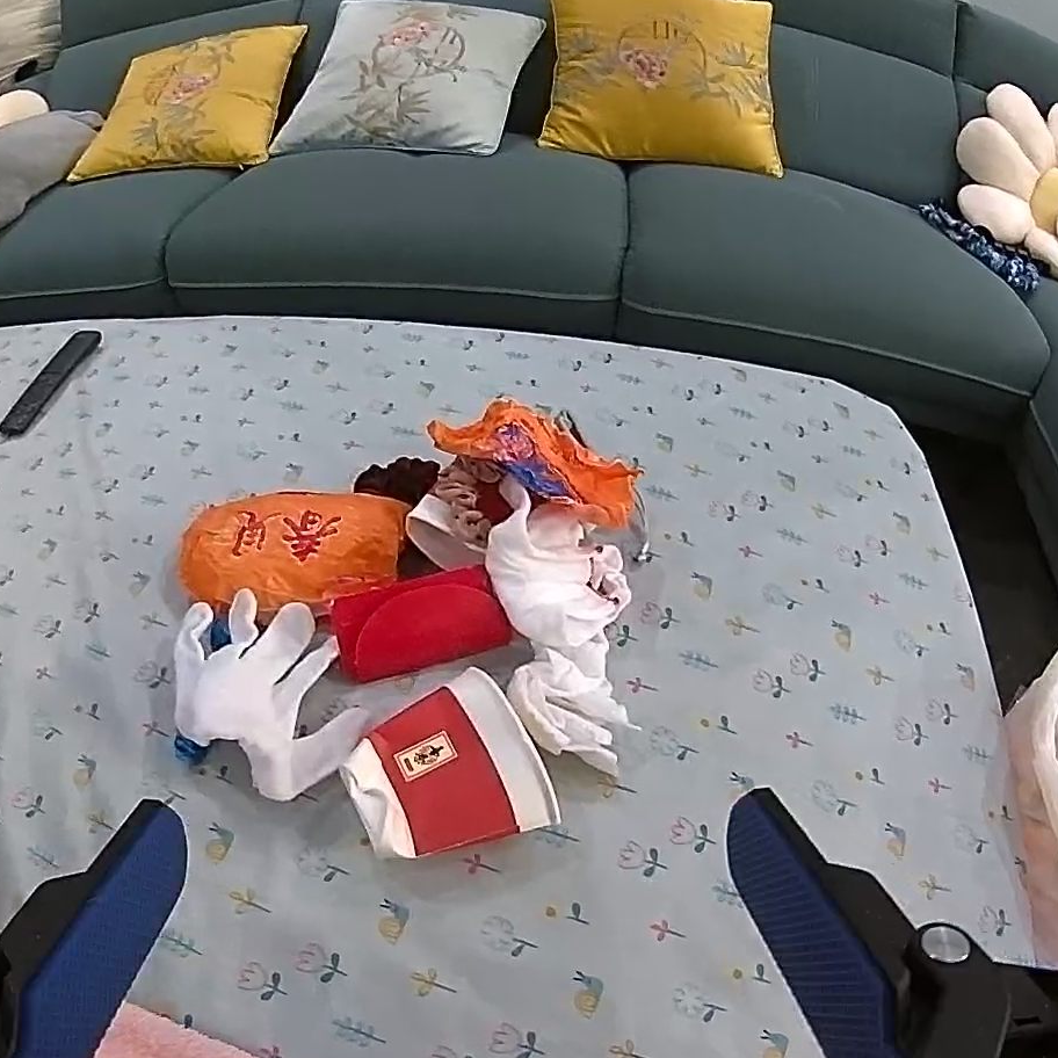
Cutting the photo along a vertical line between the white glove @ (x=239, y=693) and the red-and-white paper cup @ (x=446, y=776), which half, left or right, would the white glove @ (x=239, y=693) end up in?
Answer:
left
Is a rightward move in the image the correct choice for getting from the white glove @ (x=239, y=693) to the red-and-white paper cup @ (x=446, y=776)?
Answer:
yes
